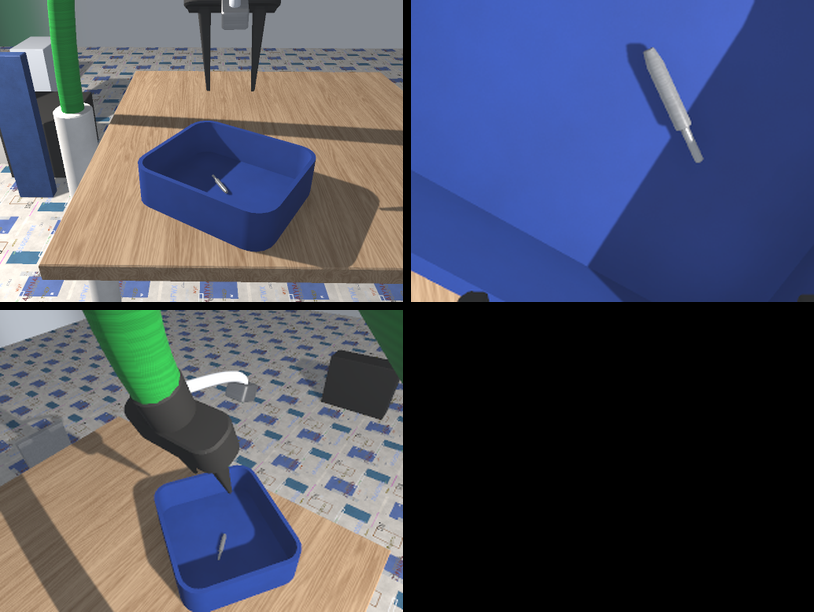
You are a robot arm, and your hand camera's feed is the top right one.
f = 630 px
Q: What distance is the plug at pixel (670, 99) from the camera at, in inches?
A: 11.0 inches
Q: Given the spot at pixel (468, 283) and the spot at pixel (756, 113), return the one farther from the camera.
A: The spot at pixel (756, 113)
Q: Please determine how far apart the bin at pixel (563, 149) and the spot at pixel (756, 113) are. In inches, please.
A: 3.5 inches
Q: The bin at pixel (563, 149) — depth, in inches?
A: 11.6 inches
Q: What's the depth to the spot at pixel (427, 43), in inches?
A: 11.3 inches
